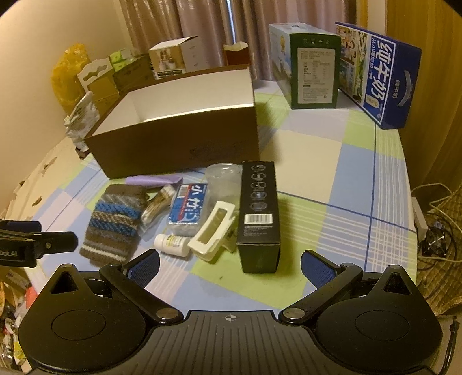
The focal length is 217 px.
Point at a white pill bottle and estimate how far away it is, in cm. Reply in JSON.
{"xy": [172, 244], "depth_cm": 28.0}
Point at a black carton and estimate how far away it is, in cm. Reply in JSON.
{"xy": [259, 214], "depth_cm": 22.9}
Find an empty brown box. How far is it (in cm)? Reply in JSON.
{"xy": [173, 149], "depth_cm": 37.3}
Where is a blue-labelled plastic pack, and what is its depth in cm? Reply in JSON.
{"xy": [187, 209], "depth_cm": 31.2}
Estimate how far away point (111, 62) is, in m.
1.19
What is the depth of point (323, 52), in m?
0.37
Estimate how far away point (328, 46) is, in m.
0.36
